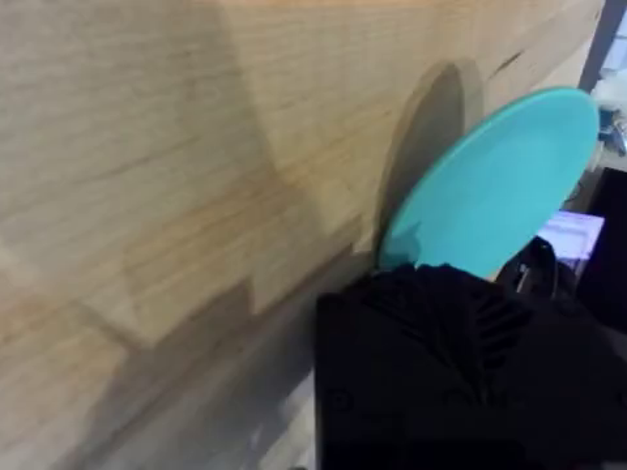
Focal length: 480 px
The plate near (494,172) has a depth from the camera of 0.189 meters.
The range from the camera to the surface at (96,342) is 0.083 meters.
The depth of the surface at (106,333) is 0.085 meters.
Seen from the camera, the surface at (507,340) lies at a depth of 0.145 meters.
When the surface at (384,247) and the surface at (600,43) are compared by distance to the camera, the closer is the surface at (384,247).
